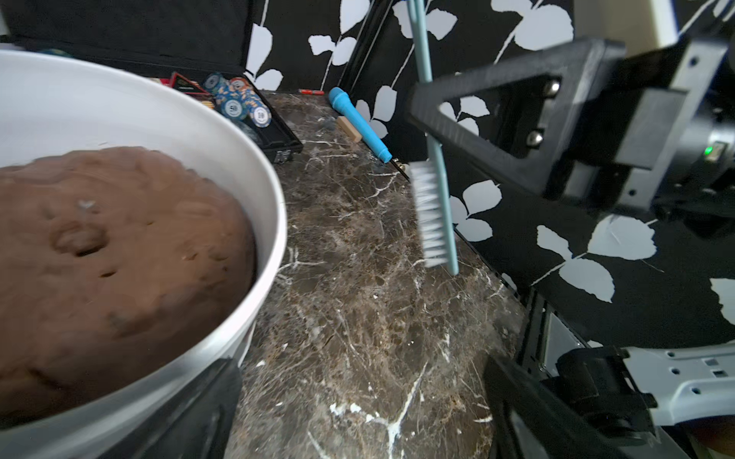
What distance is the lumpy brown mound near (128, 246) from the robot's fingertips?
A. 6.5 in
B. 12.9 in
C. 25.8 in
A. 6.5 in
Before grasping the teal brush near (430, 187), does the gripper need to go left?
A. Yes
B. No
B. No
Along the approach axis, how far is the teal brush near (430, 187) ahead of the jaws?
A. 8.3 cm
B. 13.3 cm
A. 8.3 cm
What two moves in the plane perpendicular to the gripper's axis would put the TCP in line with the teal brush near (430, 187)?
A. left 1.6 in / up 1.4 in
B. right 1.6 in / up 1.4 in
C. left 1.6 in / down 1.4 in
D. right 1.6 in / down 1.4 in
B. right 1.6 in / up 1.4 in
